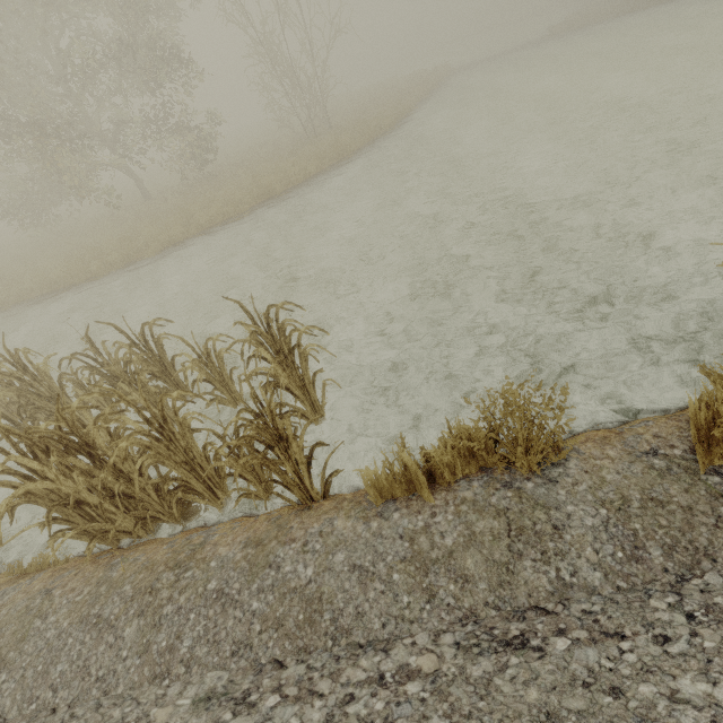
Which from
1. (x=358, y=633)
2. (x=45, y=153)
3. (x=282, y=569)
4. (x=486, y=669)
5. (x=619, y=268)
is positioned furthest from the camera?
(x=45, y=153)

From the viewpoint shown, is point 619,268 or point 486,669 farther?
point 619,268

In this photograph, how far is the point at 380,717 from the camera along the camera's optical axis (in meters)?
1.80

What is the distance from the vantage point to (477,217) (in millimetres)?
8008

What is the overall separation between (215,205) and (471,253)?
10707 millimetres

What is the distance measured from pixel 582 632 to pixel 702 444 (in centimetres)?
145

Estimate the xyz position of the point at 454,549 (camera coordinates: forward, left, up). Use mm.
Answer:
(2393, -617, -1245)

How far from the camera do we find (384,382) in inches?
195

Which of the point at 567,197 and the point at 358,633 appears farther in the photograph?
the point at 567,197

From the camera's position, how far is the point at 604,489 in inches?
95.0

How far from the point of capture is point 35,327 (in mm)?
11031

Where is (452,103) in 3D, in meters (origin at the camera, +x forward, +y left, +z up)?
(19.44, -4.89, 13.88)

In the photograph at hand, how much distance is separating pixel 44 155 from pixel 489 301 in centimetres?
1821

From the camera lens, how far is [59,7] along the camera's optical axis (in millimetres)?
14148

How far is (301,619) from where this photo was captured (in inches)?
92.5

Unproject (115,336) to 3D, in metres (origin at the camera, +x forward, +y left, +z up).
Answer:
(8.84, 6.01, 0.62)

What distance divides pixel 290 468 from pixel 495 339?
10.9 feet

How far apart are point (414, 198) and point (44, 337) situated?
36.3 feet

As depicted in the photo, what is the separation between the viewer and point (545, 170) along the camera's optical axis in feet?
29.4

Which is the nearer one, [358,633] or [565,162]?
[358,633]

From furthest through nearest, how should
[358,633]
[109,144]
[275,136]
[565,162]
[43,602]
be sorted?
[275,136], [109,144], [565,162], [43,602], [358,633]

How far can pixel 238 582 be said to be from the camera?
265cm

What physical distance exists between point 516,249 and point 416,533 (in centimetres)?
570
